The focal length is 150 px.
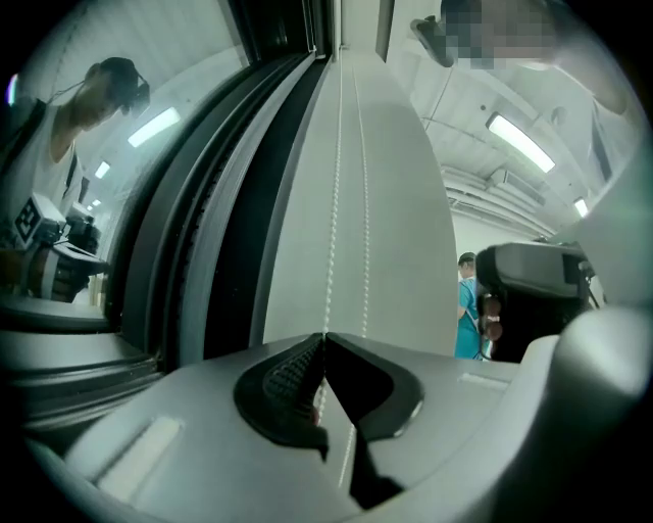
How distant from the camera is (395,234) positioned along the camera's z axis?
17.2 centimetres

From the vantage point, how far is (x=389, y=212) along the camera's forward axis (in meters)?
0.18

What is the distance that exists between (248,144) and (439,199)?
9.99 inches

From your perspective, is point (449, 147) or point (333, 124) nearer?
point (333, 124)

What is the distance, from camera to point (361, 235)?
174mm

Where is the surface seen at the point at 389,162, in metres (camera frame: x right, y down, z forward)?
(0.097, -0.144, 0.196)

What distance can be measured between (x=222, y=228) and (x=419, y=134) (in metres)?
0.35

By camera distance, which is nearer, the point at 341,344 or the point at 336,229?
the point at 341,344

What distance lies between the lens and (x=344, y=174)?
196mm

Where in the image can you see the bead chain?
(334, 204)

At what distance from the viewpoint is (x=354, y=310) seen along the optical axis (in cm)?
15.6

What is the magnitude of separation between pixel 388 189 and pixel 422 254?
0.312 feet

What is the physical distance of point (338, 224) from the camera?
7.05 inches

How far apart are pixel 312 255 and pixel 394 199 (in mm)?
127

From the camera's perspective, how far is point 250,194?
0.15m

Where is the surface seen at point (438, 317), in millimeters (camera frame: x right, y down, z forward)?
(131, 65, 147)

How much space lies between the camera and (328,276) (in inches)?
6.53

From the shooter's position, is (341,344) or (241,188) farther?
(241,188)
